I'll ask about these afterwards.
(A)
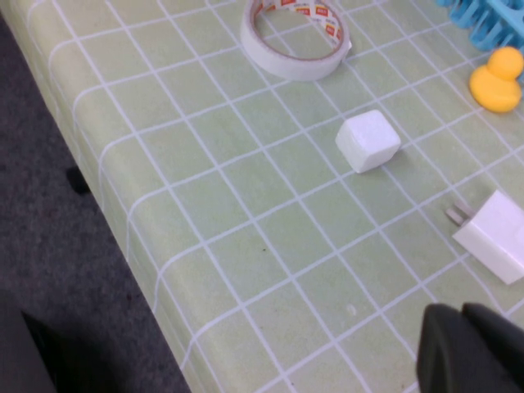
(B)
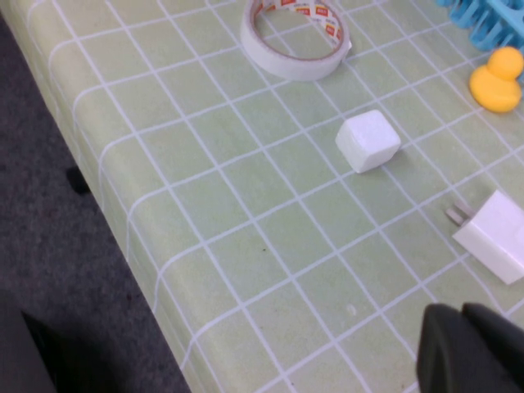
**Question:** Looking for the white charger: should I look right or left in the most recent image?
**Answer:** right

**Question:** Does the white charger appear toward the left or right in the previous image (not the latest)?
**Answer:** right

